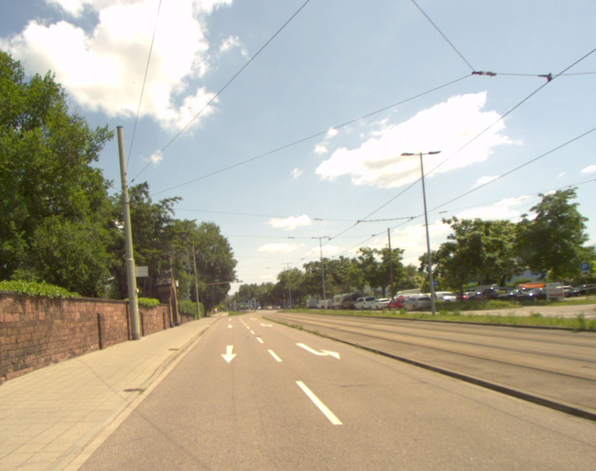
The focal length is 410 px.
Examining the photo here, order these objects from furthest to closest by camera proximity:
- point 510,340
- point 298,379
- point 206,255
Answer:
point 206,255, point 510,340, point 298,379

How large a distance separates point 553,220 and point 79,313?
4127cm

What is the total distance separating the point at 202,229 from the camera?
74.0 meters

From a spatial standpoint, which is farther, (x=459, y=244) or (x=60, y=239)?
(x=459, y=244)

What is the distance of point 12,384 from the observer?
7910 millimetres

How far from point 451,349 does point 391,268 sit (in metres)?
46.8

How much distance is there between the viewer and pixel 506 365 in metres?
9.36

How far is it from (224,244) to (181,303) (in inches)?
1450

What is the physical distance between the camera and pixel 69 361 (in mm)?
11018

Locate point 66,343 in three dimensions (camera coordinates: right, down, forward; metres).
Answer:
(-7.06, 3.18, 11.06)

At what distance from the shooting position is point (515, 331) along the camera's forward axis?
16.0 meters

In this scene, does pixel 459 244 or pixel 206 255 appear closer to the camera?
pixel 459 244

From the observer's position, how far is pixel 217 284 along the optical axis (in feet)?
236

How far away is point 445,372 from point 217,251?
6543 cm

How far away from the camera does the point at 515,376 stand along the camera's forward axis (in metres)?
8.07

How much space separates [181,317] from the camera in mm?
37490

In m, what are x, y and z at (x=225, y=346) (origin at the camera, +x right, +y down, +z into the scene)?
(-3.07, 4.59, 16.29)

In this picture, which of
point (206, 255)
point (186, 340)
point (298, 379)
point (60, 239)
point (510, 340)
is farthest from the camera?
point (206, 255)

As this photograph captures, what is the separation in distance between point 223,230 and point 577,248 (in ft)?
175

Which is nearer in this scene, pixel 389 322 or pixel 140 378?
pixel 140 378

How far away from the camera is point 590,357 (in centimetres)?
984

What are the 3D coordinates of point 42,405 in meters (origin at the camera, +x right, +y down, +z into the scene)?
(-4.58, 2.97, 6.27)

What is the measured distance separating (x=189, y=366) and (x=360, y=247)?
55.4 m
